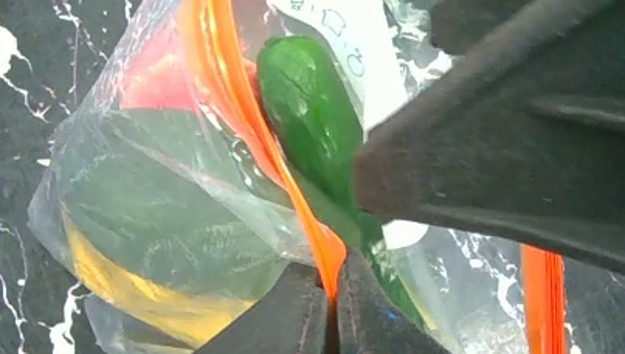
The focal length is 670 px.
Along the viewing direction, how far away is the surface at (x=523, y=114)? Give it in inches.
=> 4
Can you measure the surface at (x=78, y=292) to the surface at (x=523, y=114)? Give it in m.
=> 0.30
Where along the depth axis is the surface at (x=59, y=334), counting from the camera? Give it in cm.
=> 34
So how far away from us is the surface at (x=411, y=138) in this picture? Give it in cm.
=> 11
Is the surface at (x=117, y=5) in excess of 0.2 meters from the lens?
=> Yes.
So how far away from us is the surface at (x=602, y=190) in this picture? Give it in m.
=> 0.10
